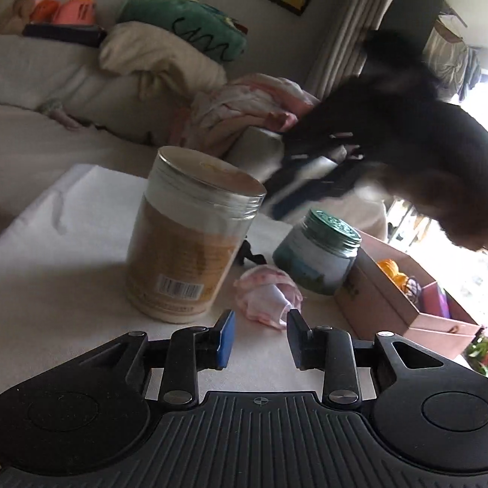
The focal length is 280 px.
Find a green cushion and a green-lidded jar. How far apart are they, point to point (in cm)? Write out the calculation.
Green cushion: pixel (199, 24), depth ≈ 69.2 cm
Green-lidded jar: pixel (318, 253), depth ≈ 26.9 cm
Gap in the image plane ≈ 78.5 cm
Depth gap = 69.2 - 26.9 = 42.3 cm
Total distance = √(gap in the image plane² + depth gap²) = √(78.5² + 42.3²) = 89.2 cm
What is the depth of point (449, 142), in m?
0.13
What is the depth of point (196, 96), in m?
0.72
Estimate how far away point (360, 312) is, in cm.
28.3
